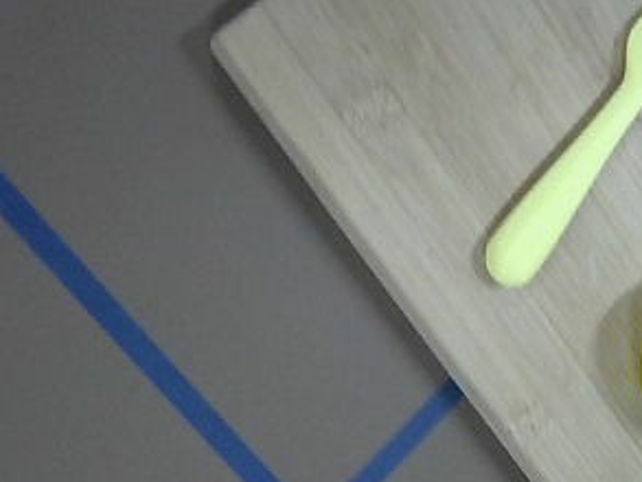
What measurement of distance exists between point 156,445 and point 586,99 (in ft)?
0.69

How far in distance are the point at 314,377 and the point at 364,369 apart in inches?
0.81

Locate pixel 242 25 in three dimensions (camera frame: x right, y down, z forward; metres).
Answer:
(-0.027, -0.075, 0.363)

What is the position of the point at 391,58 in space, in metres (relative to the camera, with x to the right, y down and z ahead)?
(0.026, -0.067, 0.379)

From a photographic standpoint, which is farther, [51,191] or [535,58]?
[535,58]

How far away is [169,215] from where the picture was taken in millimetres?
370

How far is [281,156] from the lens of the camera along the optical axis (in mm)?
382

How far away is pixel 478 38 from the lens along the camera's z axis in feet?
1.27

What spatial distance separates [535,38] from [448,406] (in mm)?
148

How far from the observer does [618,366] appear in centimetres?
40.9

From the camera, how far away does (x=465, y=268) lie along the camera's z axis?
0.39m

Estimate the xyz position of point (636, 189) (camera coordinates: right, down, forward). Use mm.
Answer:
(128, -21, 409)

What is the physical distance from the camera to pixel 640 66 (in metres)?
0.40

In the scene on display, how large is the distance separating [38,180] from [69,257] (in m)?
0.03

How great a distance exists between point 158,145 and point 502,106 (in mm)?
130

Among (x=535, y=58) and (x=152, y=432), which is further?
(x=535, y=58)

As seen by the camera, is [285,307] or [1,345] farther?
[285,307]

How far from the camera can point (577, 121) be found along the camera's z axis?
40.1cm

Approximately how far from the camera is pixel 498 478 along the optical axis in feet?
1.35

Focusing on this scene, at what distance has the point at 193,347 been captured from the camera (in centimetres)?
37.3

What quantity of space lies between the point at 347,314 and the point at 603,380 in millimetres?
110
